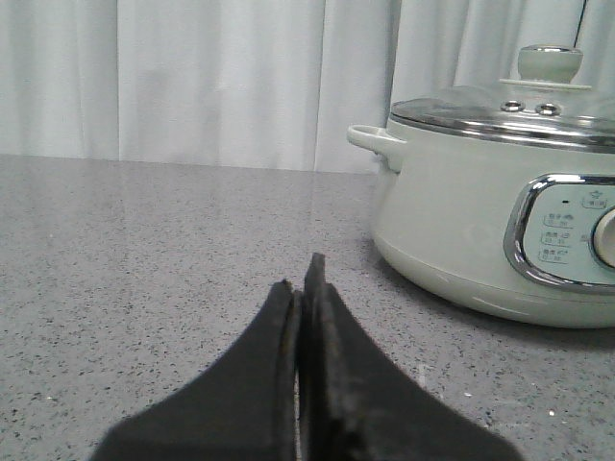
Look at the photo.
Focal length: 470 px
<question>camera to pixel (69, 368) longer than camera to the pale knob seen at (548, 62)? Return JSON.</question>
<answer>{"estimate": false}</answer>
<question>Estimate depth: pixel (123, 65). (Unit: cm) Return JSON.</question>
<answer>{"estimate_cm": 71}</answer>
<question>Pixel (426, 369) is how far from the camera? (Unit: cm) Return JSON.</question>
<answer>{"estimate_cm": 28}</answer>
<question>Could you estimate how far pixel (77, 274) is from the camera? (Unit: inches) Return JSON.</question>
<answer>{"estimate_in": 15}</answer>
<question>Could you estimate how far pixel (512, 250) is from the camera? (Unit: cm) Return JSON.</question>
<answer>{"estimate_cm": 30}</answer>
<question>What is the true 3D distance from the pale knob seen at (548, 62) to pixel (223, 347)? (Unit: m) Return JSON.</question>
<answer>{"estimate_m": 0.32}</answer>
